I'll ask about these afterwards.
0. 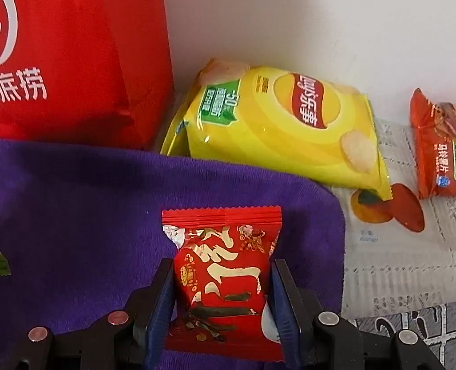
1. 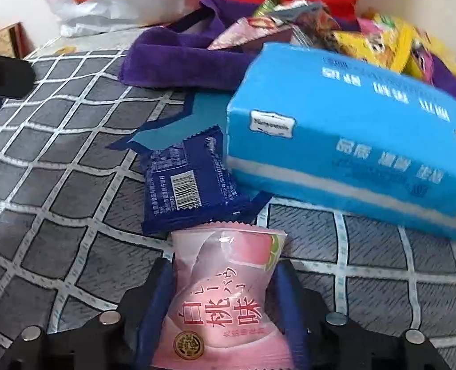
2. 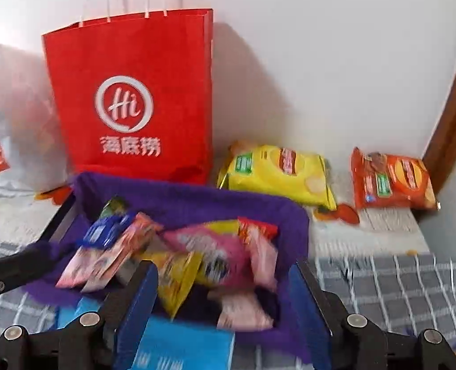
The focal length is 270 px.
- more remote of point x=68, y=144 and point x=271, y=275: point x=68, y=144
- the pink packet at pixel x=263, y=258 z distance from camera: 270 millimetres
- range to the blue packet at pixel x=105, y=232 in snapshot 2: 271 millimetres
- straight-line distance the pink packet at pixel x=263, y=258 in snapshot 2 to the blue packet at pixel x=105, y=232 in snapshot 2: 170 millimetres
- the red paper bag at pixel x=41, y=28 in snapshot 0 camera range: 118 millimetres
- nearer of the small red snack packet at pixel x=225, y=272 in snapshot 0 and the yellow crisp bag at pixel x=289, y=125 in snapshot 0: the small red snack packet
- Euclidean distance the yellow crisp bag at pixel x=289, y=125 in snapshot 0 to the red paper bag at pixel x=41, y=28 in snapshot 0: 187 millimetres
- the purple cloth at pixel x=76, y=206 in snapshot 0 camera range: 189 millimetres
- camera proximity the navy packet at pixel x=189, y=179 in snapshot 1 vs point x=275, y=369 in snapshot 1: point x=275, y=369 in snapshot 1
